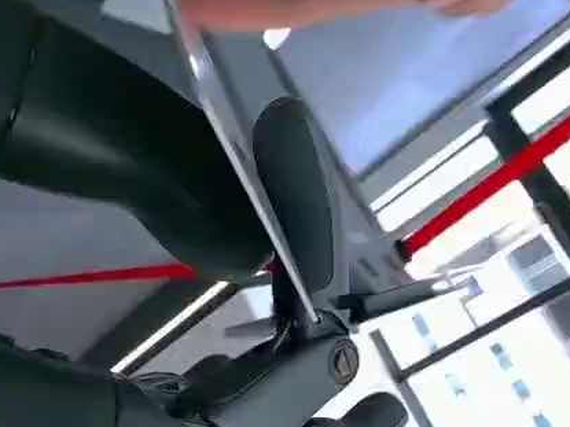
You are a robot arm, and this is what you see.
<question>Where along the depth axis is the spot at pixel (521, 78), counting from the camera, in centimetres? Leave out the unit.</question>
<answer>335</answer>
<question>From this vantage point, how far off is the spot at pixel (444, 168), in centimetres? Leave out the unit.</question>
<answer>367</answer>
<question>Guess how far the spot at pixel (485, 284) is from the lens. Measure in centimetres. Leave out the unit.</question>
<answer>341</answer>
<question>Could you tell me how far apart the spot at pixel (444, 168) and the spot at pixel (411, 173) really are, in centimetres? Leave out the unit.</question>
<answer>24</answer>
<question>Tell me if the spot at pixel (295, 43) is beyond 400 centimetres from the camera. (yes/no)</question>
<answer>no</answer>
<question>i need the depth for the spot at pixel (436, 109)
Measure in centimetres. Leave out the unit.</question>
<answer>329</answer>
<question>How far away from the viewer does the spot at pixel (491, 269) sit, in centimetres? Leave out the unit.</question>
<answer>339</answer>
